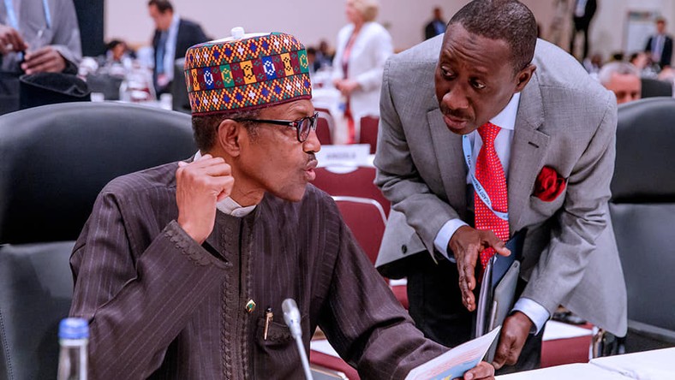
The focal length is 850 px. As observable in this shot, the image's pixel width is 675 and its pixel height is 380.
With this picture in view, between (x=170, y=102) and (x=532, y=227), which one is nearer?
(x=532, y=227)

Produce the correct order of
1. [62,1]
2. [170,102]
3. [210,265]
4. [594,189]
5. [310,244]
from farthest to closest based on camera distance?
1. [170,102]
2. [62,1]
3. [594,189]
4. [310,244]
5. [210,265]

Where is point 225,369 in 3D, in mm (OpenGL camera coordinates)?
(-208, -334, -1579)

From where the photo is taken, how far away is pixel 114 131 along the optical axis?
1.78 meters

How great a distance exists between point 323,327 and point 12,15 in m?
1.69

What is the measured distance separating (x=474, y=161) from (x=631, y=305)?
3.01 ft

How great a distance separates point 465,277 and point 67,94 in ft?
4.18

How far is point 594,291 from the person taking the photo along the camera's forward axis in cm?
224

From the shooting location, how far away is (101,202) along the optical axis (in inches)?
59.2

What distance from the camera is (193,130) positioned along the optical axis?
1680 millimetres

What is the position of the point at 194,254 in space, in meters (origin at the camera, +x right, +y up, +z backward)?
(-0.23, -0.11, -1.40)

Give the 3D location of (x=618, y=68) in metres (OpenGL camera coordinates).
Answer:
(1.86, 0.81, -5.62)

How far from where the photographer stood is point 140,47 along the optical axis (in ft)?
49.4

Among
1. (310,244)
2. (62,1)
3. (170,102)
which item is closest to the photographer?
(310,244)

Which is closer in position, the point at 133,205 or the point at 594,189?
the point at 133,205

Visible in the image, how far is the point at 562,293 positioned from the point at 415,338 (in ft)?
1.97

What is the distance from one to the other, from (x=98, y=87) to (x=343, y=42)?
211cm

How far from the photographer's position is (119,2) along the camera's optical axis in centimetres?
1531

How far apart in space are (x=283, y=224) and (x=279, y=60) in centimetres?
34

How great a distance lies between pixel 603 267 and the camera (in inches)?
89.0

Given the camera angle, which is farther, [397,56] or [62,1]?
[62,1]

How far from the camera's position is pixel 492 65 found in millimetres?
1735

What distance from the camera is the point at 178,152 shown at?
184 centimetres
